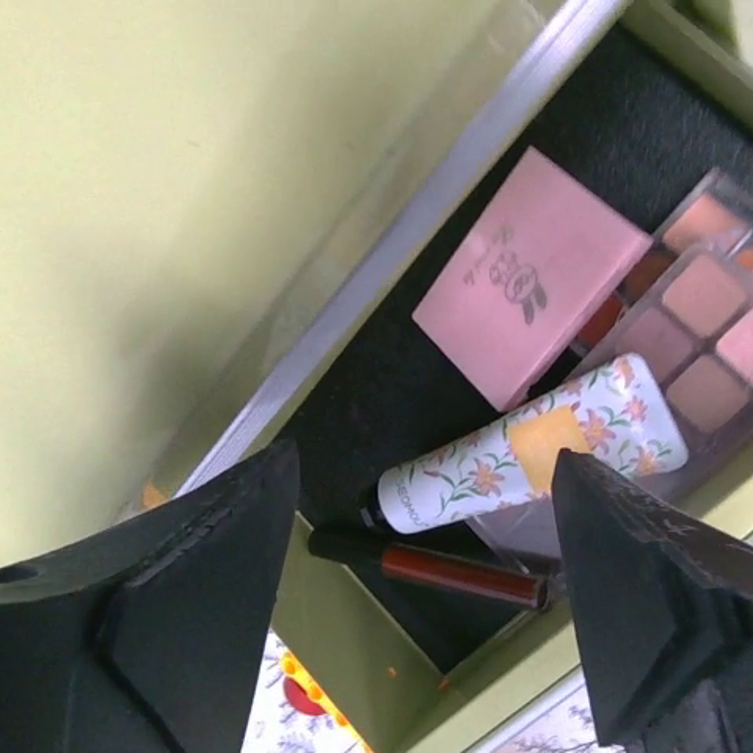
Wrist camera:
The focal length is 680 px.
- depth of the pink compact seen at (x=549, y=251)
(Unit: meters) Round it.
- roughly 0.22 meters
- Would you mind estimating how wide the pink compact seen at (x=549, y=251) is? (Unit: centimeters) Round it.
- roughly 7 centimeters
